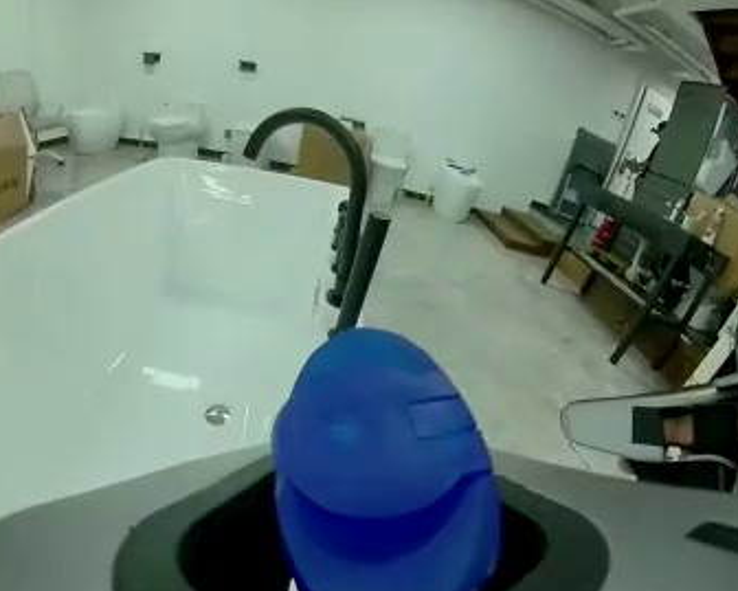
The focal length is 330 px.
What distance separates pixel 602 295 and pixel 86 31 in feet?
19.05

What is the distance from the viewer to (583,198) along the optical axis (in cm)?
208.2

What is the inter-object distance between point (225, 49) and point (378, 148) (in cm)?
190.9

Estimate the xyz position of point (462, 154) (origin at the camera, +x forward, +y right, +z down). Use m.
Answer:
(3.420, 1.040, -1.551)

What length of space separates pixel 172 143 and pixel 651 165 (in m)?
4.21

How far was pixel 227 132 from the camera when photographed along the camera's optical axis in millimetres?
2935

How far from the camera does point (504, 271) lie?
2474 millimetres

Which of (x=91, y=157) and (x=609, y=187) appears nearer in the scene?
(x=91, y=157)

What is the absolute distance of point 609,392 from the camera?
1.44 m

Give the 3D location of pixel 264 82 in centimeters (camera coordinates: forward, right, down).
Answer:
(291.6, -105.5, -217.6)

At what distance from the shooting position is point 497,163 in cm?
348.3

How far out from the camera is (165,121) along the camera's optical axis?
247.6cm

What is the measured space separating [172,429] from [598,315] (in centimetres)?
268.3

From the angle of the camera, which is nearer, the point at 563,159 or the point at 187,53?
the point at 187,53

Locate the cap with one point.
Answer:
(387, 475)

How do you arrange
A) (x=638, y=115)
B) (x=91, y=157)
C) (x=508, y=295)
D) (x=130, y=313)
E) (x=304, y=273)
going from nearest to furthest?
(x=130, y=313)
(x=304, y=273)
(x=508, y=295)
(x=91, y=157)
(x=638, y=115)

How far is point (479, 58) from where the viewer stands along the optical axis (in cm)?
288.6

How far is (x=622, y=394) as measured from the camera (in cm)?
144.6
